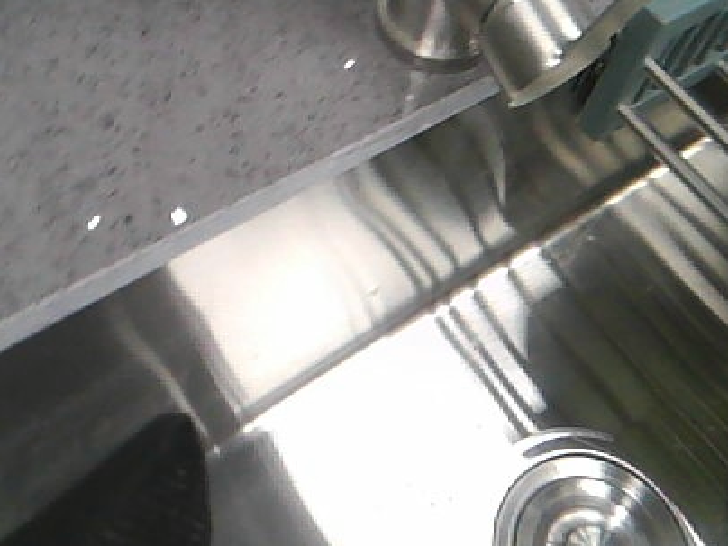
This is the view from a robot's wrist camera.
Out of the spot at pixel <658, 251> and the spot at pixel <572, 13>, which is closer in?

It looks like the spot at pixel <572, 13> is nearer.

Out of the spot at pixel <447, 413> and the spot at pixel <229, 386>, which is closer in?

It looks like the spot at pixel <229, 386> is nearer.

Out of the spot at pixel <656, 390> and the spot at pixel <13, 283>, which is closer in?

It looks like the spot at pixel <13, 283> is nearer.

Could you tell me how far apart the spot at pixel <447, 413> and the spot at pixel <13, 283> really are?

~27.7 cm

